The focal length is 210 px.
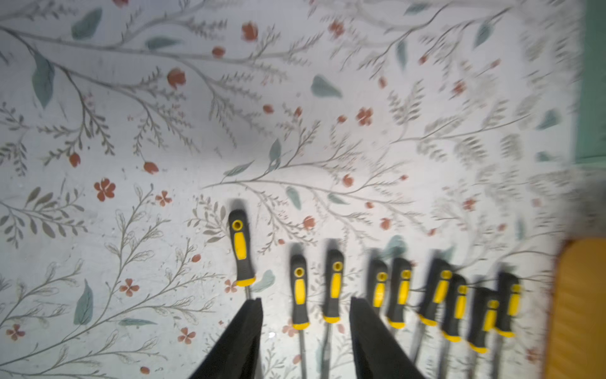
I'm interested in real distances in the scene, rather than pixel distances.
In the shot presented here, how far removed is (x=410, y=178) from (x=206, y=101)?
20.1 centimetres

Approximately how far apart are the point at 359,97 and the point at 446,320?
22.0 cm

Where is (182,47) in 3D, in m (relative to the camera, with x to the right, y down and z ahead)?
(-0.100, -0.112, 0.178)

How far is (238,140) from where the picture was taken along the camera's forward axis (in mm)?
186

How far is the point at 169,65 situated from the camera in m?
0.177

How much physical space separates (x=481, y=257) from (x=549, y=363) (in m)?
0.135

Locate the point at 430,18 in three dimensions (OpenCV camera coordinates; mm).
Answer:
(127, -159, 211)

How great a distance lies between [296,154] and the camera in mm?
194

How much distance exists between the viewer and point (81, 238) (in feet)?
0.556

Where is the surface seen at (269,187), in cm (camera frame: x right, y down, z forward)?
(-2.9, -0.2, 19.0)

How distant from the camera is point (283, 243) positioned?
19.3 centimetres

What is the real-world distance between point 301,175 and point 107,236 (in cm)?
16.6

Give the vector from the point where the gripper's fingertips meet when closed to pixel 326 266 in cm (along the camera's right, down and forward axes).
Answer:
(2.2, 1.8, 10.4)

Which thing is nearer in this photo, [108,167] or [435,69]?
[108,167]

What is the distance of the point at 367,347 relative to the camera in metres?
0.071

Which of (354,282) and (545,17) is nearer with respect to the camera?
(354,282)

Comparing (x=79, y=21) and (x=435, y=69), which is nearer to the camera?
(x=79, y=21)

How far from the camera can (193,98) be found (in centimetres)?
18.0

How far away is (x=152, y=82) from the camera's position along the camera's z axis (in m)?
0.175

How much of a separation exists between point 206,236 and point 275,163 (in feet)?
0.275

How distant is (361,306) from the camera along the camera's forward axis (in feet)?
0.278

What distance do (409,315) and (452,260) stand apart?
0.070 metres

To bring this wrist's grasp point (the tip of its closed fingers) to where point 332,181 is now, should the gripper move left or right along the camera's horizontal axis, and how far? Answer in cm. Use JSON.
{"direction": "right", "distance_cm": 2.8}

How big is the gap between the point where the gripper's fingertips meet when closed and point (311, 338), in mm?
130

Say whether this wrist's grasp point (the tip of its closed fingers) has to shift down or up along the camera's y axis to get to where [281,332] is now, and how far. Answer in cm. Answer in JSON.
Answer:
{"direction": "down", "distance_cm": 7.2}
